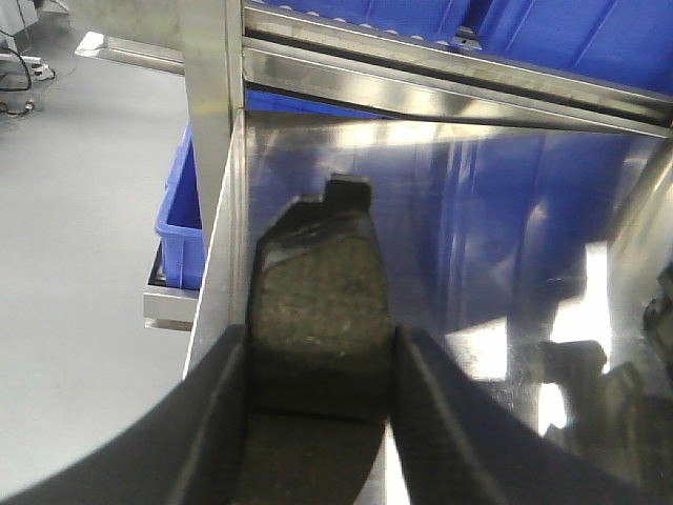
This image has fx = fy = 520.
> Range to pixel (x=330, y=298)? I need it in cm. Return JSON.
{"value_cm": 10.9}
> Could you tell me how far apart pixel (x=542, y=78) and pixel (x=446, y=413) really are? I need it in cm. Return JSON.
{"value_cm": 67.0}
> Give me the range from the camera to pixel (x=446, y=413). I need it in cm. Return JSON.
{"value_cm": 8.1}
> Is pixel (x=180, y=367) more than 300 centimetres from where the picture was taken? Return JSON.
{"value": false}
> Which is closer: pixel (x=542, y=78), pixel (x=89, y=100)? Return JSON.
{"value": "pixel (x=542, y=78)"}
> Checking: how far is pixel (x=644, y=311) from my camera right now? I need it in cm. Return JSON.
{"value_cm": 43.4}
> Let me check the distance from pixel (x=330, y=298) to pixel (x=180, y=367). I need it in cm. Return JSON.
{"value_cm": 122.1}
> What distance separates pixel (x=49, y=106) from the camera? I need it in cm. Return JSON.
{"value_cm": 196.4}
